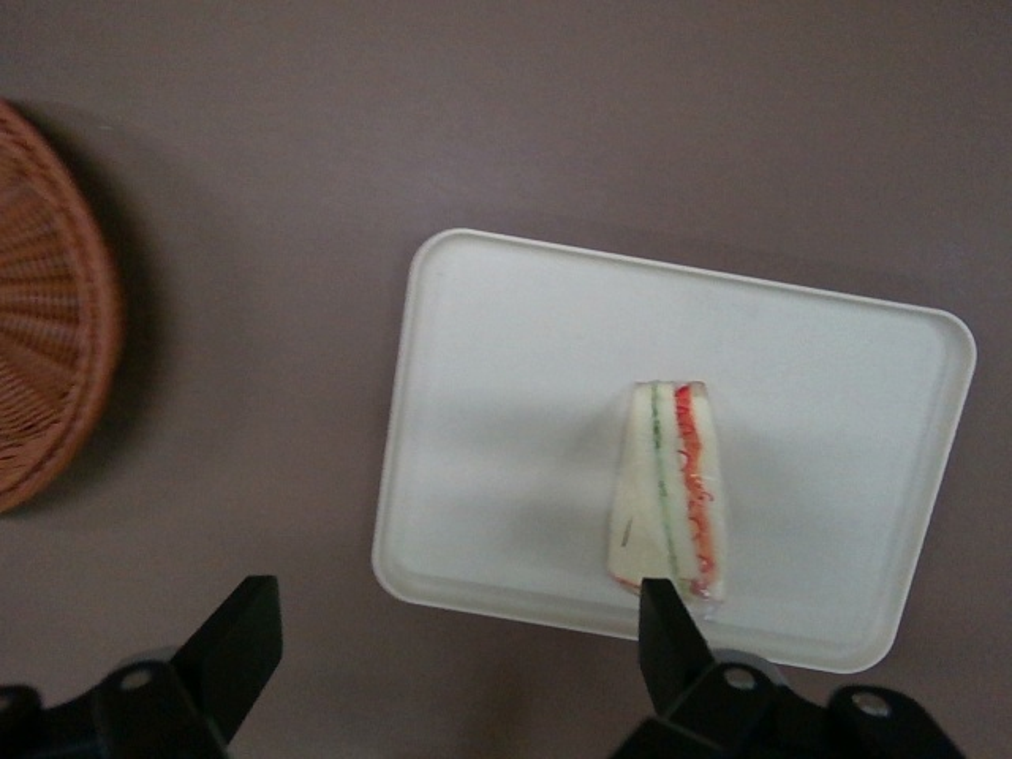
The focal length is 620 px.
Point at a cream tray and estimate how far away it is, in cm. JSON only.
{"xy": [506, 397], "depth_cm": 42.1}
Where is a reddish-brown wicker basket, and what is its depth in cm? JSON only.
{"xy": [49, 317], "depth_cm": 41.1}
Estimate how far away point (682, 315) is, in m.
0.408
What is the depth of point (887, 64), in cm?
38.1
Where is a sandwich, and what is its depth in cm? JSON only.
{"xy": [675, 502], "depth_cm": 42.4}
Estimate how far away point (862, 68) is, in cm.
38.1
